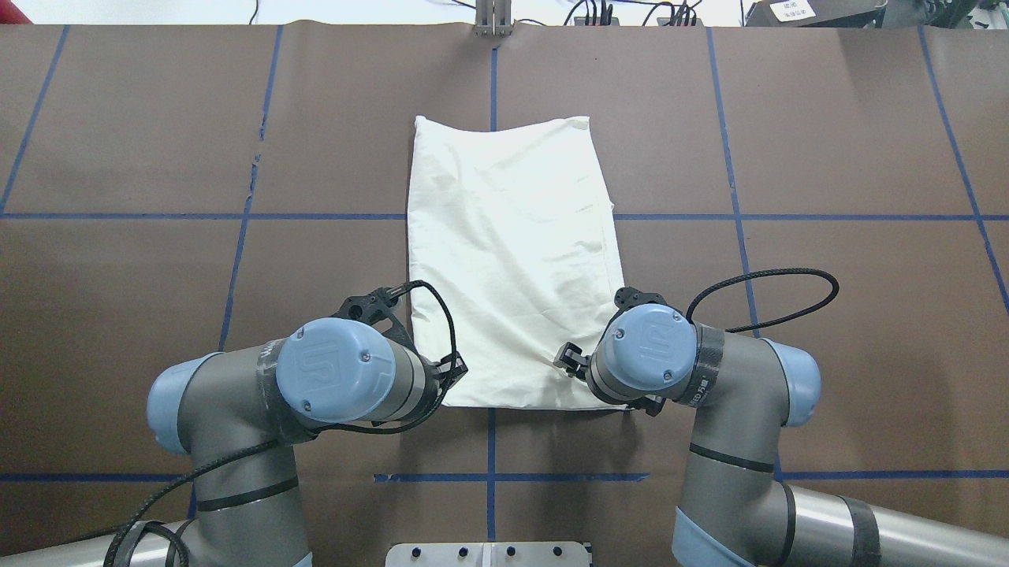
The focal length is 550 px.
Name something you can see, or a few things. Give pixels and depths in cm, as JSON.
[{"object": "black cables on back desk", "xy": [593, 9], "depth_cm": 113.8}]
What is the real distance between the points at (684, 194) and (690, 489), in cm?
55.1
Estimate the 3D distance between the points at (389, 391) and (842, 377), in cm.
69.9
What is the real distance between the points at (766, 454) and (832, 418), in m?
0.386
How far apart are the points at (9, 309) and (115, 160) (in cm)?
28.2
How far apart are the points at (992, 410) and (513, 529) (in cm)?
71.0
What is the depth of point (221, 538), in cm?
40.7
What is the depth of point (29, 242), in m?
0.865
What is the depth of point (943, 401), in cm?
80.0
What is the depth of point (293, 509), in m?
0.438
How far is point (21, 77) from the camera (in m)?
0.982
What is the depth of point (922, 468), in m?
0.768
